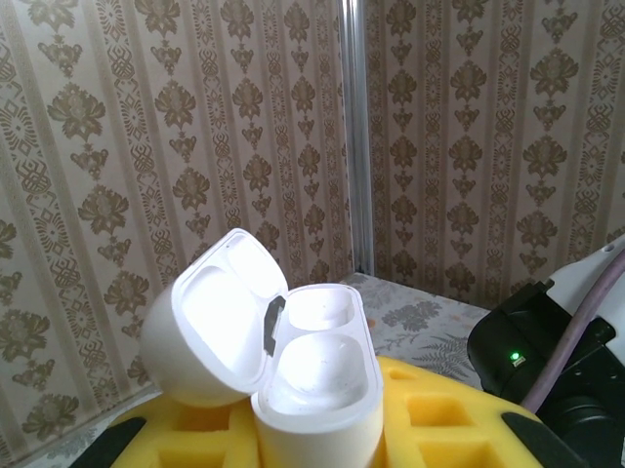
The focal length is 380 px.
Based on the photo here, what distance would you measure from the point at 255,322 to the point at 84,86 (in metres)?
0.570

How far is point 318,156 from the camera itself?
849mm

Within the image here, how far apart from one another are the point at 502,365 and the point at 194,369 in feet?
0.690

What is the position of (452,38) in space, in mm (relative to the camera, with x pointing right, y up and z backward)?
(255, 366, -703)

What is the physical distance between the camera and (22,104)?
1.520ft

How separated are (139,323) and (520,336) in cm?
57.4

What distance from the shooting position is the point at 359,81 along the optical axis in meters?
0.854

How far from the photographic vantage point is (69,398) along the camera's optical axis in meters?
0.556

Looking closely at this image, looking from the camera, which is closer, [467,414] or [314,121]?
[467,414]

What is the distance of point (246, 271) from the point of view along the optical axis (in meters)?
0.085

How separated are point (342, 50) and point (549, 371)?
0.817 meters

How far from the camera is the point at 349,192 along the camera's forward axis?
0.949 meters

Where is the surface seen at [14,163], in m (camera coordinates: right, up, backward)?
(-0.374, 0.089, -0.466)

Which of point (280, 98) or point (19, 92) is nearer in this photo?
point (19, 92)

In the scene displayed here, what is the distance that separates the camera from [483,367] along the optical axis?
22.8 cm

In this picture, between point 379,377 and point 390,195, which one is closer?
point 379,377

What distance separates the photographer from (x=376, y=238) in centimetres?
97.5
